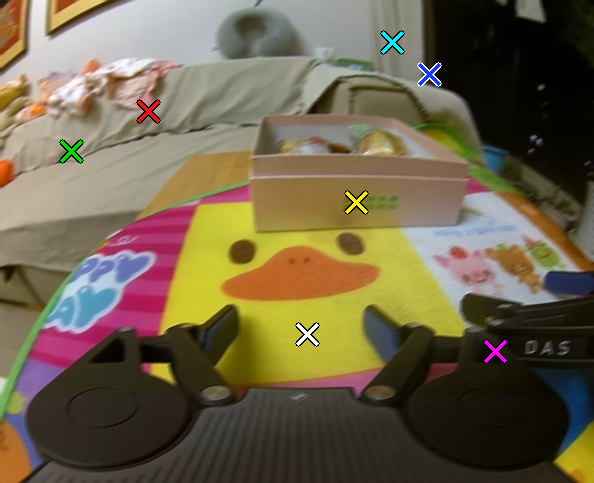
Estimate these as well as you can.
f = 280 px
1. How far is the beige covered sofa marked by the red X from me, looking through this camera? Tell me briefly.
Looks like 89.3 cm.
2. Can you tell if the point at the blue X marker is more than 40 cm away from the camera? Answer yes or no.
yes
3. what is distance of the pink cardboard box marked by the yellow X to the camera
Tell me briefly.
Around 22.2 cm.
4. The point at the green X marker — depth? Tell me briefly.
91.8 cm, roughly.
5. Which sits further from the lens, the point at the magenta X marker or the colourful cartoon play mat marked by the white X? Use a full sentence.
The colourful cartoon play mat marked by the white X is the more distant one.
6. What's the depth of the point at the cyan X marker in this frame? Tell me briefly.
About 68.8 cm from the camera.
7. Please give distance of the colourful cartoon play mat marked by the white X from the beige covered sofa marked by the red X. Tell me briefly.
Roughly 111.7 cm in a straight line.
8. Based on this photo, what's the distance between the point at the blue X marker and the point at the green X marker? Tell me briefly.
Straight line: 148.8 cm.
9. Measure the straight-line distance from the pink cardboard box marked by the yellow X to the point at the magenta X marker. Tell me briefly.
~16.9 cm
